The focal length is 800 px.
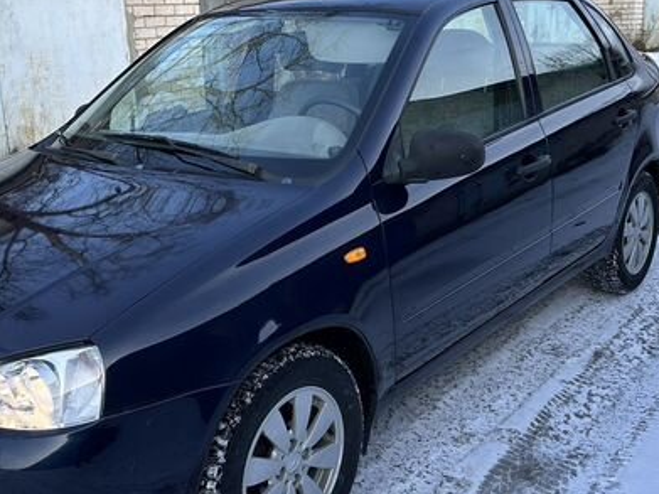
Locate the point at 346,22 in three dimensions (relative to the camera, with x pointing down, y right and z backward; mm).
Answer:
(-886, 66, -3126)

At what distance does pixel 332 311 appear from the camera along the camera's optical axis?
2.41 meters

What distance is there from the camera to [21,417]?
1957 mm

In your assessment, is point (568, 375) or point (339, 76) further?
point (568, 375)

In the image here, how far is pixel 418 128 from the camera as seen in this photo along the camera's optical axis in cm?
285

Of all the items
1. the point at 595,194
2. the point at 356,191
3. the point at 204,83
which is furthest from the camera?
the point at 595,194

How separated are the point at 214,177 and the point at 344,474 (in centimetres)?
104

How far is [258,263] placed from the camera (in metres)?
2.24

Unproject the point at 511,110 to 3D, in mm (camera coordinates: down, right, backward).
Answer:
(-577, 766, -3378)

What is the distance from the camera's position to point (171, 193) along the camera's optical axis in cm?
255

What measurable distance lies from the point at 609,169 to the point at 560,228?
594 millimetres

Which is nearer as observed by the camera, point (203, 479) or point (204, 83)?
point (203, 479)

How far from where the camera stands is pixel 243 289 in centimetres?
218

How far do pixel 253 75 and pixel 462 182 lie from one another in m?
0.91

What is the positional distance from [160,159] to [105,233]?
55cm

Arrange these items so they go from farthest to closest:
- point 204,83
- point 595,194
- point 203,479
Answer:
point 595,194 → point 204,83 → point 203,479

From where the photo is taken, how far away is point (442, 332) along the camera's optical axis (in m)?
3.01

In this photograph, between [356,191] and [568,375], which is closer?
[356,191]

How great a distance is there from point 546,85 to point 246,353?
2151mm

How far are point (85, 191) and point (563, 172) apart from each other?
2.07 meters

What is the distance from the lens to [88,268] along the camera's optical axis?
7.16ft

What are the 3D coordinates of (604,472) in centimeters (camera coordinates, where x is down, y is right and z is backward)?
(80, 98, -295)

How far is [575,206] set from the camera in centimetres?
372
